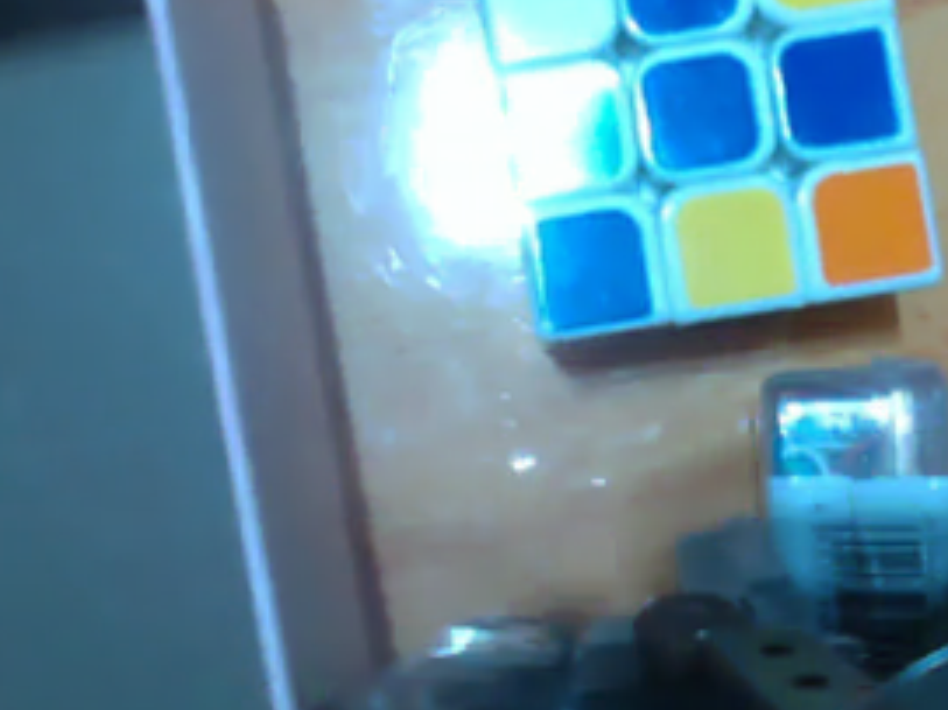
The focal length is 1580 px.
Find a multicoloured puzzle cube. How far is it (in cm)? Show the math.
Pixel: (690, 26)
Edge pixels: (513, 143), (904, 80)
Span in the image = sqrt((904 - 513)**2 + (143 - 80)**2) = 396 px
Real span ~ 5.3 cm
Distance = focal length * real span / span in the image = 1580 * 5.3 / 396 = 21.1 cm
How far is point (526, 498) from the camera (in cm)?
26.1
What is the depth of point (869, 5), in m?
0.211
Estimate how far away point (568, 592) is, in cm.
26.0
